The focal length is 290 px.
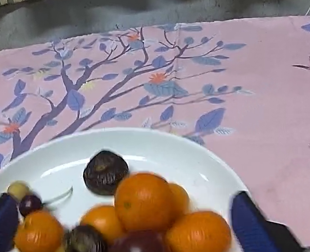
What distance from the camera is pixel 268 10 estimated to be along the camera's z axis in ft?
3.219

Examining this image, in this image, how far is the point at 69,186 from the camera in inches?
10.88

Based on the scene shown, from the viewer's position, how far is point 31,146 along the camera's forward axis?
342mm

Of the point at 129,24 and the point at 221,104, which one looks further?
the point at 129,24

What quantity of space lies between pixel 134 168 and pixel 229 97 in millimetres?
176

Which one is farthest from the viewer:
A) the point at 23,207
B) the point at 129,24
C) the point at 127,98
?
the point at 129,24

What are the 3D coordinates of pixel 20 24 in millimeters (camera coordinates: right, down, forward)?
(-566, -433, 1084)

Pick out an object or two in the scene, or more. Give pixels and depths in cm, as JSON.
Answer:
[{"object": "white plate", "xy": [161, 147], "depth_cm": 27.9}]

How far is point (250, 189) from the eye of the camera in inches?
10.03

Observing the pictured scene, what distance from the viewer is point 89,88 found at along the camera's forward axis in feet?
1.451

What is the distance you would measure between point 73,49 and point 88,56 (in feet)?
0.247

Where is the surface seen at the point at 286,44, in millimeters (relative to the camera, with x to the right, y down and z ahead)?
(248, -149, 488)

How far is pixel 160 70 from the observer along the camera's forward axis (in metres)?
0.456

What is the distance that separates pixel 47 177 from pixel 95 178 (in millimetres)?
63

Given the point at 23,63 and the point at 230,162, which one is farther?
the point at 23,63

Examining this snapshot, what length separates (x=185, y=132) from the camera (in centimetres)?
33.7

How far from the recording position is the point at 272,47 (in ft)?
1.598

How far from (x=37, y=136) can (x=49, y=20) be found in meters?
0.888
